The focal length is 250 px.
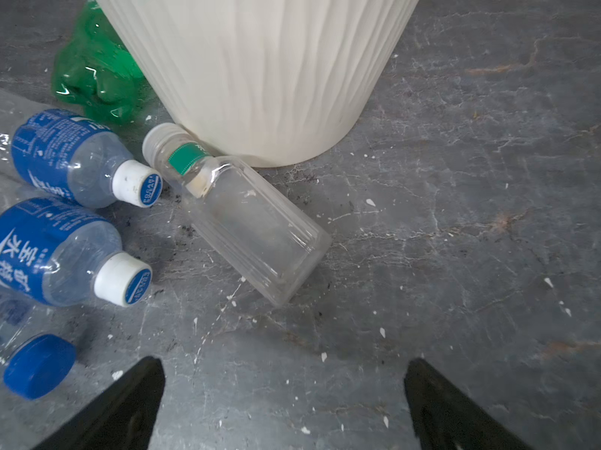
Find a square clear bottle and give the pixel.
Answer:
(251,222)

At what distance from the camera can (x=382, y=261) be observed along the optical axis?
0.734 feet

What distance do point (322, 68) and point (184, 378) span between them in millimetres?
220

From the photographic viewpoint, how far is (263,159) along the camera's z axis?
227 millimetres

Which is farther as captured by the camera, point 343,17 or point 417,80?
point 417,80

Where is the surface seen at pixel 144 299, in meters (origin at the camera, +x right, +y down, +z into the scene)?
(-0.127, 0.057, 0.197)

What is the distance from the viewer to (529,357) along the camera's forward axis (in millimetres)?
211

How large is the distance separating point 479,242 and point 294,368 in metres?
0.191

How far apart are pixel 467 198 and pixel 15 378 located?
14.21 inches

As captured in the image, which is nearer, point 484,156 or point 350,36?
point 350,36

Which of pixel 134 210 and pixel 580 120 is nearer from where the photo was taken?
pixel 134 210

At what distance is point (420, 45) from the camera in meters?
0.306

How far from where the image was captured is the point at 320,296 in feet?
0.691

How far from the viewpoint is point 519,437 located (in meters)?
0.194

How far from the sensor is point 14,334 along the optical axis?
179mm

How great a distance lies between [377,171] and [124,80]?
0.245m

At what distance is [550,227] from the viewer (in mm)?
247

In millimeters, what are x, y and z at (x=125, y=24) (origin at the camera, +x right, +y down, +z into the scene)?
(-95, -103, 131)
